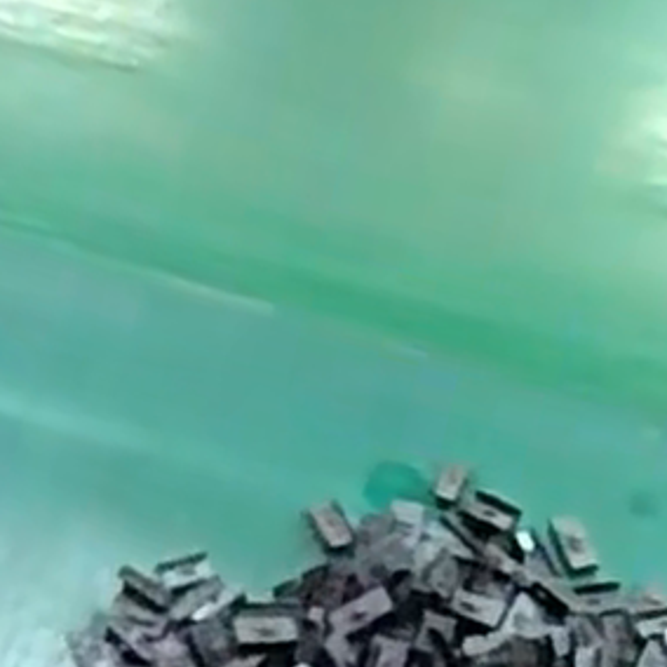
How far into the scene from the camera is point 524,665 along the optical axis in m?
0.35

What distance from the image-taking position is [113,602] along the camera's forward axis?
1.211 ft

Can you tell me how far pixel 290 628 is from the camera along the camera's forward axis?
1.178ft

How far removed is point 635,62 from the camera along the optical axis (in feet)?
1.62

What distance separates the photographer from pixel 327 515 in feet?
1.27

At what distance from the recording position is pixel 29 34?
492 mm

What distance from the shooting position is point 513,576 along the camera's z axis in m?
0.38

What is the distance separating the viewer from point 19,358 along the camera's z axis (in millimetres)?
409
